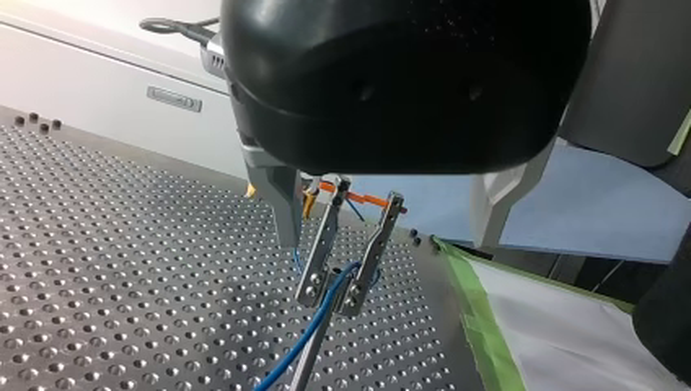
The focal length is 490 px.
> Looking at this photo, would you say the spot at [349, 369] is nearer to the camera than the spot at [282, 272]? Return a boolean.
true
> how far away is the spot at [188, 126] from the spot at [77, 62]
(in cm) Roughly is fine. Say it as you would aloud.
twenty-five centimetres
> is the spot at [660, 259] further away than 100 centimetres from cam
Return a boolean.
false
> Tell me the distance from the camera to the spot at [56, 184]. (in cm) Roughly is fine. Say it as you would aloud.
forty-nine centimetres
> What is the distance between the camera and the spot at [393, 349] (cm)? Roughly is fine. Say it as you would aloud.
forty-one centimetres
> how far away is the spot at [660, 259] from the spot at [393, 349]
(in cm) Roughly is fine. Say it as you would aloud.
fifty-four centimetres
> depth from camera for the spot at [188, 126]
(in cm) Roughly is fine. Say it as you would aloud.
one hundred ten centimetres
